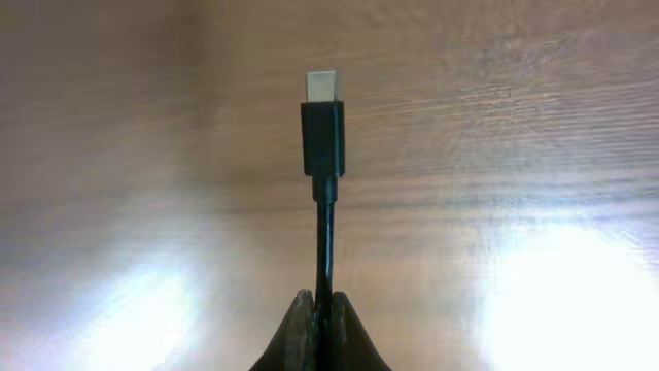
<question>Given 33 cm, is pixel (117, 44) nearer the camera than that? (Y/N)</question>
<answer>Y.</answer>
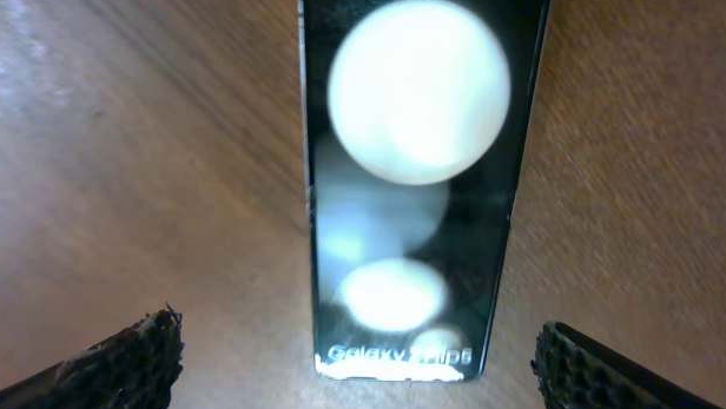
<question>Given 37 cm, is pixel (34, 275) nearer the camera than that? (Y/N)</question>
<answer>Y.</answer>
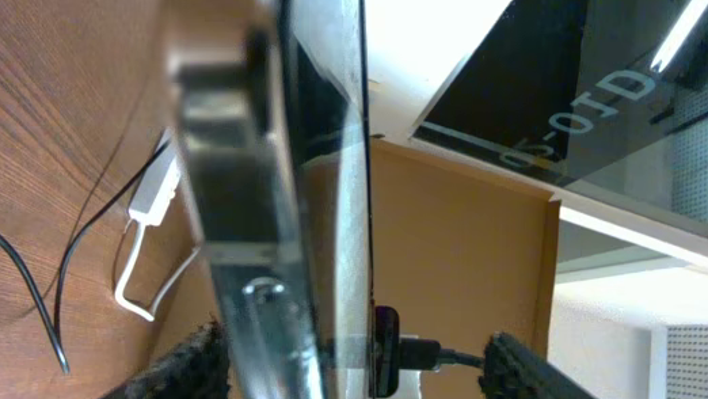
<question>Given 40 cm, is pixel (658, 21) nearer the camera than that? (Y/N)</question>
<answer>N.</answer>
